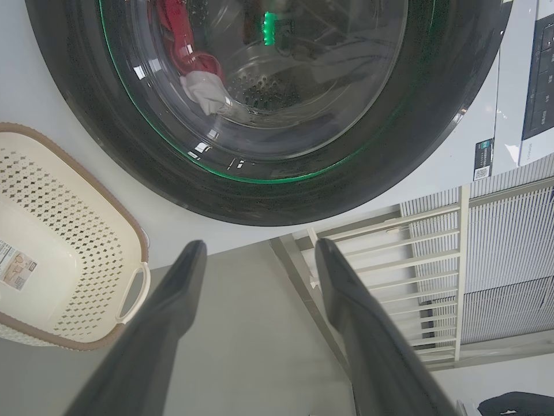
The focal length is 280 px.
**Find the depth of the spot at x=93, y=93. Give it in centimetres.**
30.8 cm

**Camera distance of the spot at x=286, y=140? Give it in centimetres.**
40.6 cm

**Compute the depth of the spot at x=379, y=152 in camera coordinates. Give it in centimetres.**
35.8 cm

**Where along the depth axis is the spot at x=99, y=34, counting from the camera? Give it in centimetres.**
28.1 cm

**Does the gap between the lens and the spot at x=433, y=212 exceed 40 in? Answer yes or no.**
yes

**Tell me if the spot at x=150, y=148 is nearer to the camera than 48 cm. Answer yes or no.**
yes

